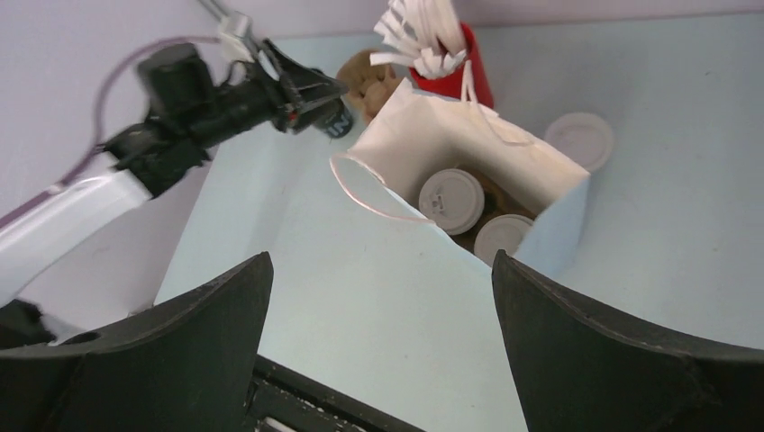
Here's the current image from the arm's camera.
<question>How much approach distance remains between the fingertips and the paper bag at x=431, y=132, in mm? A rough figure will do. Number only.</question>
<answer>317</answer>
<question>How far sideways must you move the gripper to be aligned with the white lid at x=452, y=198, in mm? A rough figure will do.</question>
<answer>right: 93</answer>
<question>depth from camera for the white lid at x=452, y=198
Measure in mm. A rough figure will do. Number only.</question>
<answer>526</answer>
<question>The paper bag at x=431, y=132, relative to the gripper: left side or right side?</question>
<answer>right</answer>
